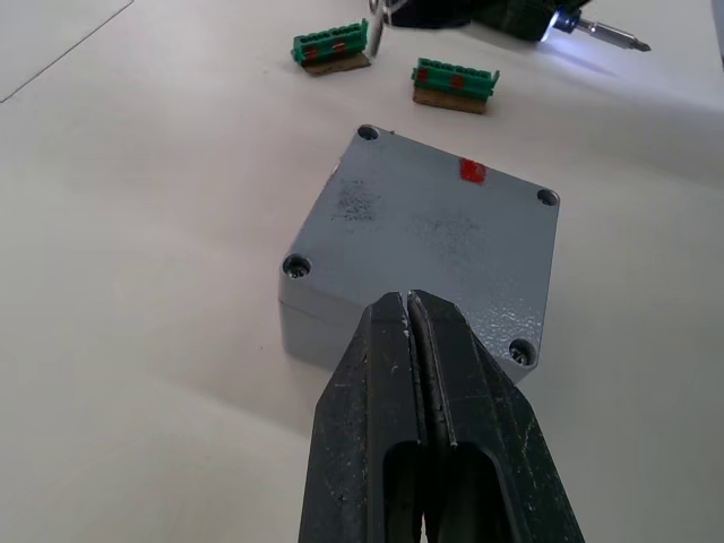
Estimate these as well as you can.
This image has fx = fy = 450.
What distance separates the lid at (440, 231) from the camera? Use a full sentence. It may not be in the frame, in which case answer "can't see it".
=> Measured from the camera, the lid at (440, 231) is 13.1 cm away.
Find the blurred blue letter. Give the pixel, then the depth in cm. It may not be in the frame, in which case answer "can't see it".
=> can't see it
Kindly provide the distance between pixel (272, 49) and pixel (379, 253). Use a full sentence.
=> The estimated distance from pixel (379, 253) to pixel (272, 49) is 18.5 cm.
Is pixel (367, 347) less than 10 cm out from the lens?
=> Yes.
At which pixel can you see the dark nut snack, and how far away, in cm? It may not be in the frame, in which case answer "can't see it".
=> can't see it
